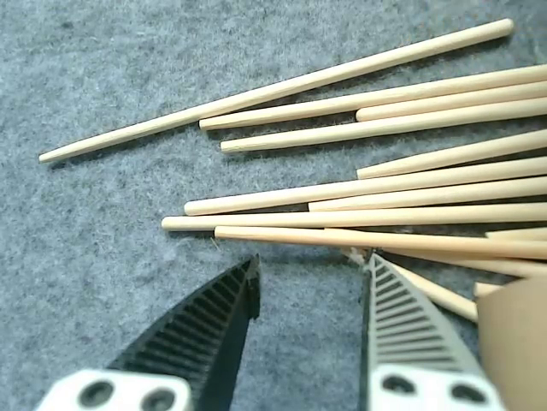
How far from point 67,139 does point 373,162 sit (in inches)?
5.21

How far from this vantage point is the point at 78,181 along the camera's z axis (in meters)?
0.168

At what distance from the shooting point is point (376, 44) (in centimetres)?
14.6

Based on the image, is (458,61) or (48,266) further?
(48,266)

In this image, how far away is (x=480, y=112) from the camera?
128 millimetres

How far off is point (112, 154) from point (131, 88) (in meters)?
0.030

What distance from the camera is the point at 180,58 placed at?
165mm

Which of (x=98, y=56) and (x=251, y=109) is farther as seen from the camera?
(x=98, y=56)

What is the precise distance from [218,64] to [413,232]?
10.1 cm

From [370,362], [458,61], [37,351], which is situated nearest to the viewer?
[370,362]

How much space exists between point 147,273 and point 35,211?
6.2cm

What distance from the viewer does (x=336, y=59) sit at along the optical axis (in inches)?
5.85

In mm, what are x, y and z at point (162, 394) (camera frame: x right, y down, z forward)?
(-20, 35, 71)

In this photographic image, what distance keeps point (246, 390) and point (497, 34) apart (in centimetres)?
15.3

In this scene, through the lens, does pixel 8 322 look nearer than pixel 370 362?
No

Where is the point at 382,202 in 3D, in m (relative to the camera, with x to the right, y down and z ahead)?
(0.038, -0.001, 0.133)

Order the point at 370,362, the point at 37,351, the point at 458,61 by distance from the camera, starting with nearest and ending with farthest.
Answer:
the point at 370,362, the point at 458,61, the point at 37,351

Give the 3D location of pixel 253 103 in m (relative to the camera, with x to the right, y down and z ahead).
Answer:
(-0.008, -0.039, 0.151)

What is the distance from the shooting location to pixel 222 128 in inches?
6.13

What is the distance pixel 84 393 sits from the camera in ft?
0.230

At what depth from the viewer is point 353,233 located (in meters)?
0.131

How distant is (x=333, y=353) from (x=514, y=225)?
0.241 feet

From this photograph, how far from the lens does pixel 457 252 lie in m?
0.123
